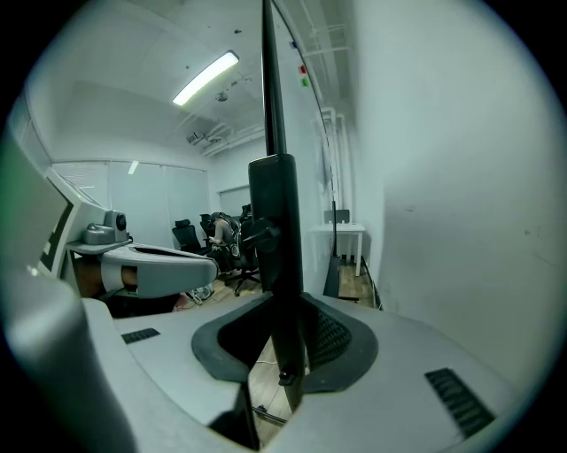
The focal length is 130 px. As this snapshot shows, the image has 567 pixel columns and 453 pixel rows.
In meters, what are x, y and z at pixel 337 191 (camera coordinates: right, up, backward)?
(1.003, 0.675, -2.454)

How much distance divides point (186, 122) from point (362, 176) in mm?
4086

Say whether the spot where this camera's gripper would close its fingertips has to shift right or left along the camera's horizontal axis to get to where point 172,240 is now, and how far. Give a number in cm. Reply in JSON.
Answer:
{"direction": "left", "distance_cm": 253.6}

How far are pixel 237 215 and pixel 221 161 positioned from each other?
1.719 metres

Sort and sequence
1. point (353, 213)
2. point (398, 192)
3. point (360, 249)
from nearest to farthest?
point (398, 192) < point (360, 249) < point (353, 213)

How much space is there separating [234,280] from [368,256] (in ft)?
7.307

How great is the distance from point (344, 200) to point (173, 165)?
3.916 m

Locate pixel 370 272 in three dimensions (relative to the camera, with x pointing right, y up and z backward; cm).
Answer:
(125.5, -68.7, -171.5)

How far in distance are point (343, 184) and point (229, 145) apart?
285.1cm

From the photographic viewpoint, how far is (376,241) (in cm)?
155.8

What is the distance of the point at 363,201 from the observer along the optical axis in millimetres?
2323

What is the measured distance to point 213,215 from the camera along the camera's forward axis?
1860 millimetres

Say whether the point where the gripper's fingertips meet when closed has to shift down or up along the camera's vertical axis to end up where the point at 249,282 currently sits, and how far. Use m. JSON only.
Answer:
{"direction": "down", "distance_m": 0.846}

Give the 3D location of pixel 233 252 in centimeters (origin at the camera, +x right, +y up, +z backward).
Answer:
(-73.8, -37.6, -181.7)

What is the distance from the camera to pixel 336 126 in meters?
2.263

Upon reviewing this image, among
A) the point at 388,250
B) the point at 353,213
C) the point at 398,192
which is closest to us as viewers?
the point at 398,192

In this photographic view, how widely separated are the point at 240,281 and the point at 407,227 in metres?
2.046

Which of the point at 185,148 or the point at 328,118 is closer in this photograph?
the point at 328,118

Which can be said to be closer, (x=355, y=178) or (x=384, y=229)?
(x=384, y=229)

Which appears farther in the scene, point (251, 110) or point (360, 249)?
point (251, 110)

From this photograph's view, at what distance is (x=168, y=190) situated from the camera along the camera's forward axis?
2426 mm

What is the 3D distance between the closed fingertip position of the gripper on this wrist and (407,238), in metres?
1.068

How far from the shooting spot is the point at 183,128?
253.7 centimetres

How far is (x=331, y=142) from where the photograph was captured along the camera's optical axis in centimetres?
234.5

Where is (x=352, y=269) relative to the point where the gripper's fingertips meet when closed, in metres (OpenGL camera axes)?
(1.149, -0.685, -1.985)

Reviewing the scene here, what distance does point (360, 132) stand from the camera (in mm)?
1881

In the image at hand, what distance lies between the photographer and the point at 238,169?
3307 millimetres
